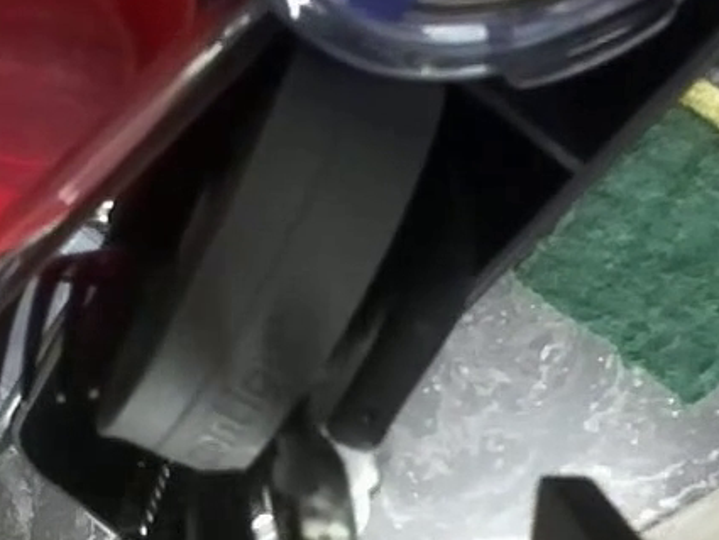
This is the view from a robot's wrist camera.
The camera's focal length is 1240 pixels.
Q: how far away is the point at (664, 390) from the camera in this shot
I need it in cm.
A: 41.8
Q: Tell me how far into the scene the point at (484, 215) sits, measured from the camera. I need it in cm.
A: 21.1
Q: What's the depth of the point at (87, 320) in this frame? I need it in cm.
A: 22.4
Q: Depth check: is the point at (650, 498) in front of the point at (472, 83) from the camera's point of view? Reply YES or NO.
A: NO.
Q: Give the 3D distance separating the point at (650, 498) and the point at (472, 83). I need it in cm.
A: 29.0
Q: Along the optical axis, what's the offset from the point at (349, 295) to the point at (98, 225)? I need it in cm.
A: 4.8
Q: Tell me the distance between the point at (98, 225) and the point at (349, 295). I need it in cm.
A: 6.7
